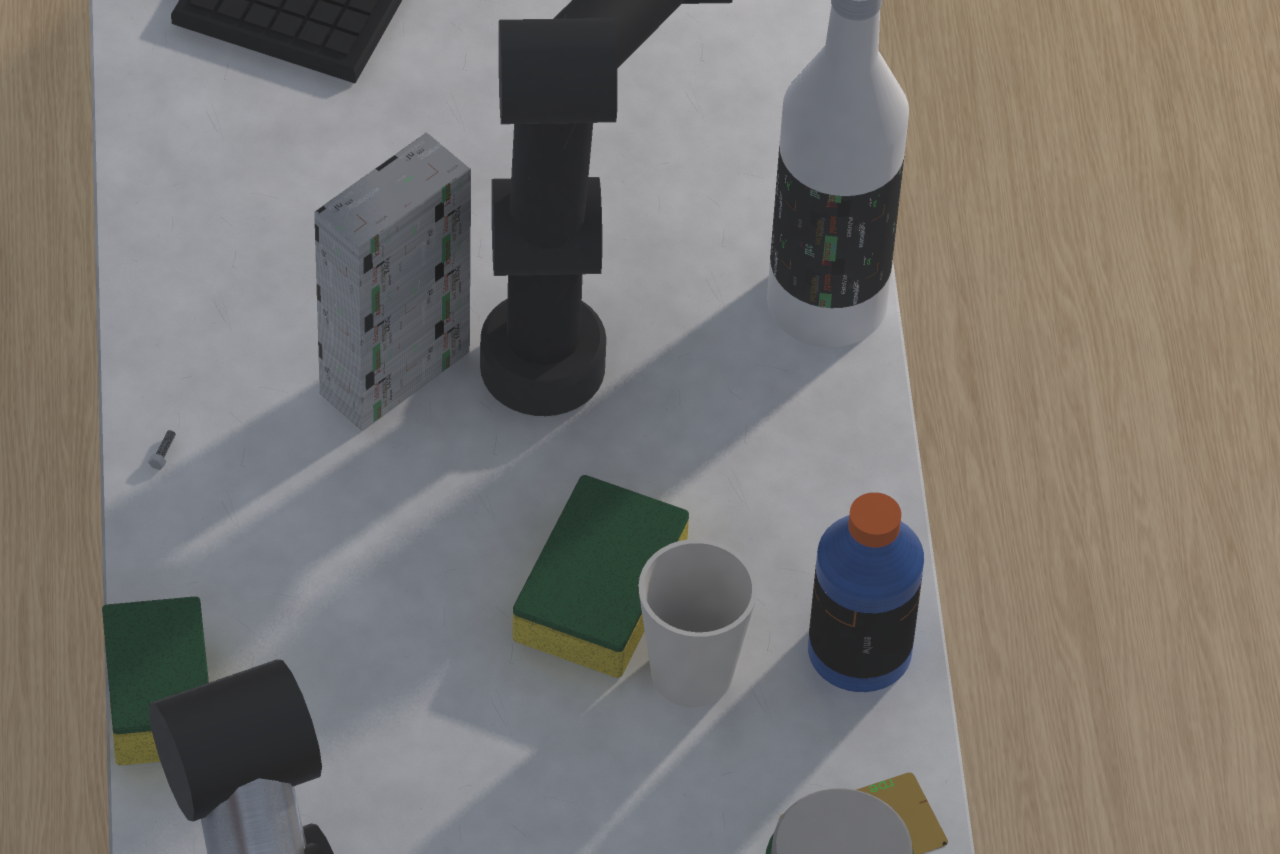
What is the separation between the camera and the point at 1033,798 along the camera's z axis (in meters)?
4.153

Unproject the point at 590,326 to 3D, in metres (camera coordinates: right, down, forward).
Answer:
(-0.031, -0.062, 3.239)

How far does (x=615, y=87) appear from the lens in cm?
290.6

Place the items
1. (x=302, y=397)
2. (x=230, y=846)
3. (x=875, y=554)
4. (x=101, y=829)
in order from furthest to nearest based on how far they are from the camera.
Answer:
(x=101, y=829) → (x=302, y=397) → (x=875, y=554) → (x=230, y=846)

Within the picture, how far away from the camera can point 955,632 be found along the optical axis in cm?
424.5

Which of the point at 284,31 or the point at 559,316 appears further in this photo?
the point at 284,31

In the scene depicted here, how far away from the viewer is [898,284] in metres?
4.456

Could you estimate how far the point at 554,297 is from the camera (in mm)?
3168

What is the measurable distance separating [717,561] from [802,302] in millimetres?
234

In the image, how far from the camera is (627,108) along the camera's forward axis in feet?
11.120

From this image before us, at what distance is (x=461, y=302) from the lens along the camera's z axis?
3.219 meters

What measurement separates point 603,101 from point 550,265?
23.7cm

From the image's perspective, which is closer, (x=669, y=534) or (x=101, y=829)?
(x=669, y=534)

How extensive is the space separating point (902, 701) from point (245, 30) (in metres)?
0.650

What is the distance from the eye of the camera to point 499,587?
316.3cm

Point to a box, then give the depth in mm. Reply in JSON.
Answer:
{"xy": [393, 280], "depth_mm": 3138}

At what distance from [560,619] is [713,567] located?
0.097m

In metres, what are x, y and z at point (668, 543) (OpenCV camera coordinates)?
(0.017, 0.070, 3.144)
